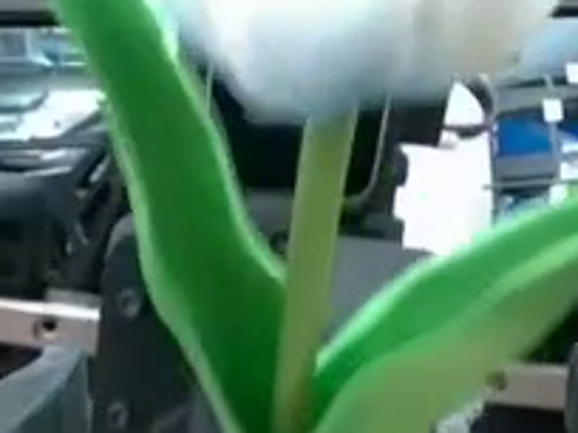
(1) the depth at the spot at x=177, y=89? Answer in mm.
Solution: 82
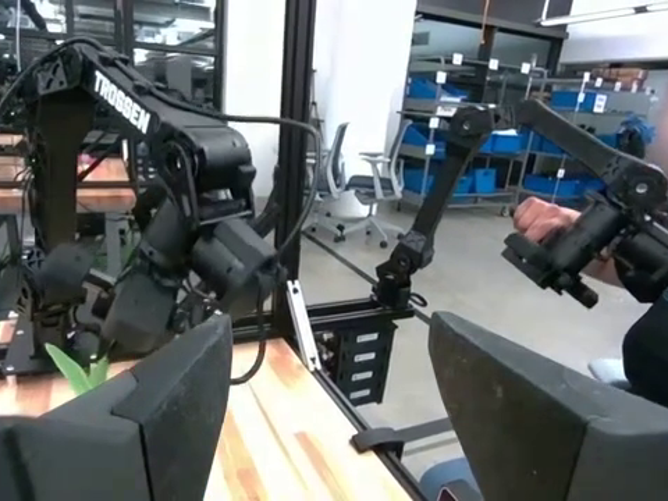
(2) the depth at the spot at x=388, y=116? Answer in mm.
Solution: 4438
